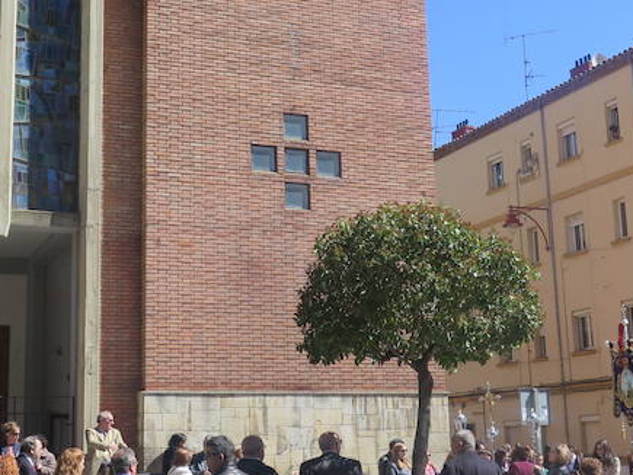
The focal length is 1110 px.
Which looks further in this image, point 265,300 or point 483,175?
point 483,175

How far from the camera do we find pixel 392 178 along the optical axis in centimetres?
1764

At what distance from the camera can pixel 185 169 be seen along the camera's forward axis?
1622 cm

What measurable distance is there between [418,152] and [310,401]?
4.45 meters

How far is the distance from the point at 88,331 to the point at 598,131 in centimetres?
2030

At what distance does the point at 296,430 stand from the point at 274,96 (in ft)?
16.6

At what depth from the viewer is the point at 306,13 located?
1758 centimetres

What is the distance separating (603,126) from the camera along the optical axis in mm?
31555

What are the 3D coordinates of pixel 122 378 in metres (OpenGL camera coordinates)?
(-2.73, -1.98, -15.48)

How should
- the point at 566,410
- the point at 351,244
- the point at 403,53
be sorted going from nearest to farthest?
1. the point at 351,244
2. the point at 403,53
3. the point at 566,410

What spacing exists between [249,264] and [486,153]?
21.9 metres

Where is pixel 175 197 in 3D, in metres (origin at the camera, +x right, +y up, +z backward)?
(-2.07, 0.59, -16.08)

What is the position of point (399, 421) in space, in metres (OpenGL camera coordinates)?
(1.25, -2.78, -16.82)

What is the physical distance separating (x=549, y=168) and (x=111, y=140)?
66.7 ft

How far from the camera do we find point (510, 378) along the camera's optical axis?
34530mm

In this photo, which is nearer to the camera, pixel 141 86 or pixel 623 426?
pixel 141 86

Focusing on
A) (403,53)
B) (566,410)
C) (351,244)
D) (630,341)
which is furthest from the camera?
(566,410)

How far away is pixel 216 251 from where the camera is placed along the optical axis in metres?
16.2

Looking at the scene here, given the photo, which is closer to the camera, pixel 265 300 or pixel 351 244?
pixel 351 244

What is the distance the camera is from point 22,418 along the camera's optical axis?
728 inches

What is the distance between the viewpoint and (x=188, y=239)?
1604 centimetres

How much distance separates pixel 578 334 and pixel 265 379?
17.7 meters

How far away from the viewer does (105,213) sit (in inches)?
623
